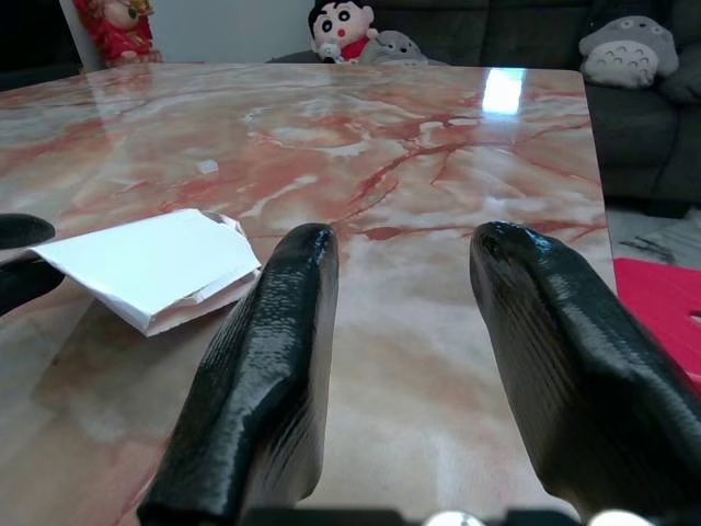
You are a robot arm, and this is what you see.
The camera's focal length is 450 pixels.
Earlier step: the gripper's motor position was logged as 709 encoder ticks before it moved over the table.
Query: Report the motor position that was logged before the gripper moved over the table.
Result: 709 encoder ticks
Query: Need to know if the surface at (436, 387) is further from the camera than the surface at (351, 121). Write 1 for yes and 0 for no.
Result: 0
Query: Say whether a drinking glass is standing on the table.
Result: No, there isn't one
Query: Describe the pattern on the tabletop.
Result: Reddish and cream marbled veins
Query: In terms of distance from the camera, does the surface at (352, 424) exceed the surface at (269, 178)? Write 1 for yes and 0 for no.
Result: 0
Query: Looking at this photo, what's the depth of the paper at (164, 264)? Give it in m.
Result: About 0.189 m.
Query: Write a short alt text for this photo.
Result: A black two-fingered gripper reaches over a glossy marbled table with a folded white paper on it, with plush toys in the background.
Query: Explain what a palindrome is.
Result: A palindrome is a word or phrase that reads the same forwards and backwards.
